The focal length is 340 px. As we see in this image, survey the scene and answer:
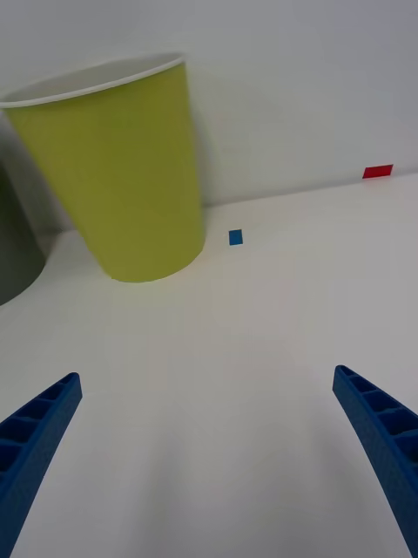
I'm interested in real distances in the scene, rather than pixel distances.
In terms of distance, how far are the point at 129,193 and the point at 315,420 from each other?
279 mm

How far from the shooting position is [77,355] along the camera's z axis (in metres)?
0.369

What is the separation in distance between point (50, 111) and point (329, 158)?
0.406 metres

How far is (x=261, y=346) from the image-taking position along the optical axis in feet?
1.102

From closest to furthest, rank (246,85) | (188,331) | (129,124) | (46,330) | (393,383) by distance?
(393,383) → (129,124) → (188,331) → (46,330) → (246,85)

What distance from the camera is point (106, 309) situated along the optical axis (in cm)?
41.9

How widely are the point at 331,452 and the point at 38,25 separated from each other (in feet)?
1.794

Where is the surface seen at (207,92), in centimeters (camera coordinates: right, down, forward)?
(0.0, -25.4, 46.2)

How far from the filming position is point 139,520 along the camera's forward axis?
239 millimetres

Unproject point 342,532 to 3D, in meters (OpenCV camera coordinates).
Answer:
(0.086, 0.161, 0.216)

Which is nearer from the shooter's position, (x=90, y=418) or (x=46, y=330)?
(x=90, y=418)

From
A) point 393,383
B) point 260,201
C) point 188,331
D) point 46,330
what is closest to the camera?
point 393,383

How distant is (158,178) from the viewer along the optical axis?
365mm

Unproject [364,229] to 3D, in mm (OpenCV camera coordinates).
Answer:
(209, -67, 454)

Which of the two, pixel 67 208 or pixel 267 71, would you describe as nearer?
pixel 67 208

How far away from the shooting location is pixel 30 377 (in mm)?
356

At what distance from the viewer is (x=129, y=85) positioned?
0.961 ft

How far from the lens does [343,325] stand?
33.9 cm

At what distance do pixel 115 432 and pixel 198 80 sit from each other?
1.416 feet

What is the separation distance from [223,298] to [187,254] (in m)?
0.089

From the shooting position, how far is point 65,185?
35.6 centimetres

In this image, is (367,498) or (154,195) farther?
(154,195)

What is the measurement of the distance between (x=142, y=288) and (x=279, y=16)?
0.370 m
